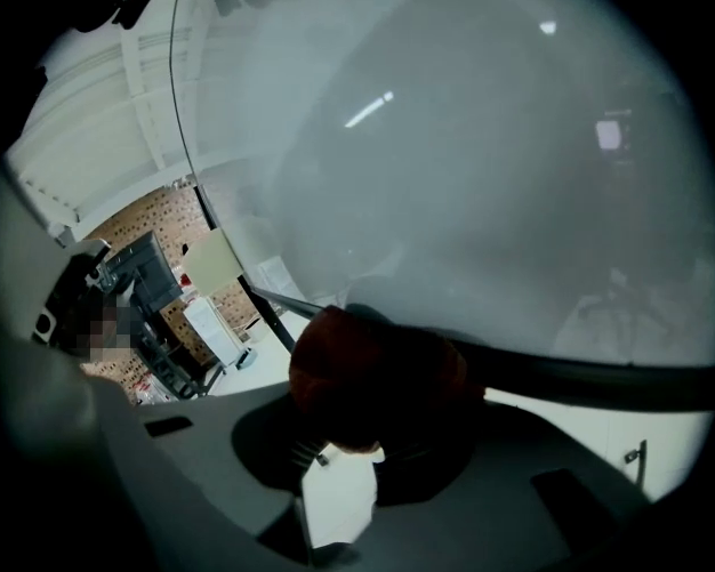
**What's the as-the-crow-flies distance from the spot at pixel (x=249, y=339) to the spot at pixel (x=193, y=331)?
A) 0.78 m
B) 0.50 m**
A

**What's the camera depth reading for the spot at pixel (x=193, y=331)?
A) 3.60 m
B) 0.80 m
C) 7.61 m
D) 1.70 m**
D

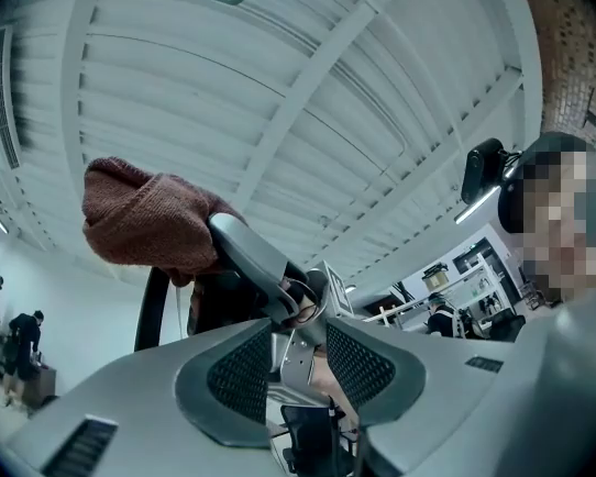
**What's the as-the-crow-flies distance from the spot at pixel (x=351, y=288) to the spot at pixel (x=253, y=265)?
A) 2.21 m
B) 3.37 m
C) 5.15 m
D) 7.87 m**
B

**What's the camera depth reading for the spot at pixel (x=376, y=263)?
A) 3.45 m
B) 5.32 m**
A

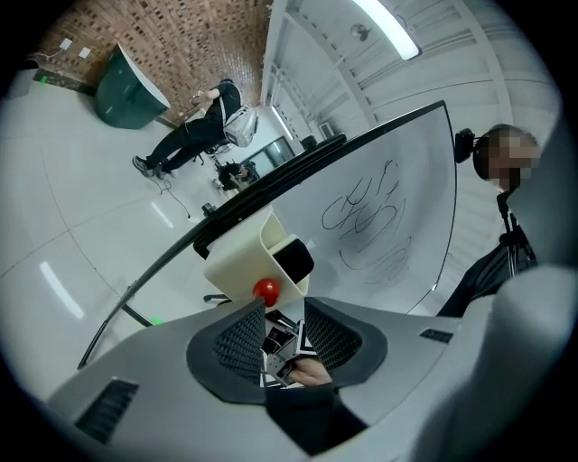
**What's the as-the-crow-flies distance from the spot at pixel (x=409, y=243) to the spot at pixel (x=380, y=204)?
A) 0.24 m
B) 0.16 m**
A

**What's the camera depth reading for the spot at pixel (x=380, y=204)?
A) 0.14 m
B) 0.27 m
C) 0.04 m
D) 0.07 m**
B

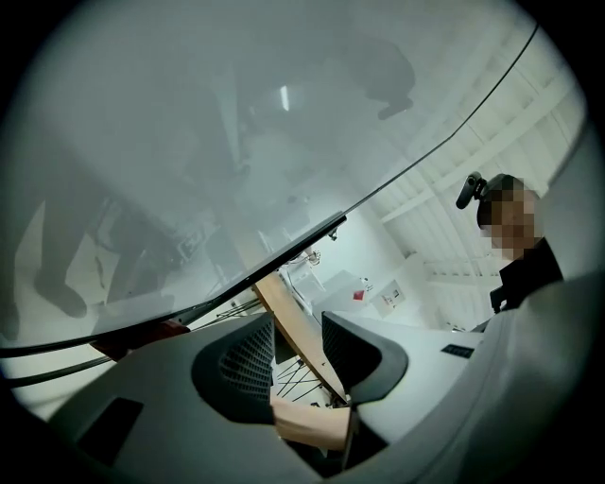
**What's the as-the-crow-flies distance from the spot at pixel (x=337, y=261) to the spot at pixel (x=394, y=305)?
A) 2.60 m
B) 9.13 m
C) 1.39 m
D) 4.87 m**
C

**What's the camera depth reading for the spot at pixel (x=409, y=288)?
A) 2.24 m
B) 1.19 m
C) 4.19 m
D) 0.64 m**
A

